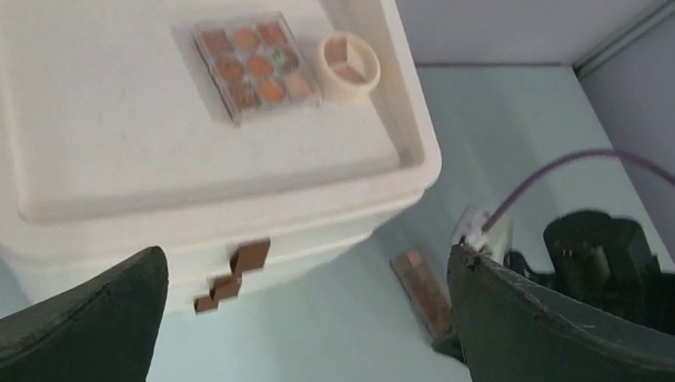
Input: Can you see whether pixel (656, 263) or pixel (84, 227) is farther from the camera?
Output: Pixel (656, 263)
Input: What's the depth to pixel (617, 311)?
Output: Around 394 millimetres
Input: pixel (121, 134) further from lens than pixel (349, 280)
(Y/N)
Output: N
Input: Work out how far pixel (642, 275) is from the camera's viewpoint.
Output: Around 382 millimetres
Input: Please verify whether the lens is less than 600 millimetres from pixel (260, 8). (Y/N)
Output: Y
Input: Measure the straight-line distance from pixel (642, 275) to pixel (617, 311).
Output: Around 35 millimetres
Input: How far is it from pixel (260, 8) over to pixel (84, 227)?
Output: Around 200 millimetres
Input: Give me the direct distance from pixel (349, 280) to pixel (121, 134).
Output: Around 350 millimetres
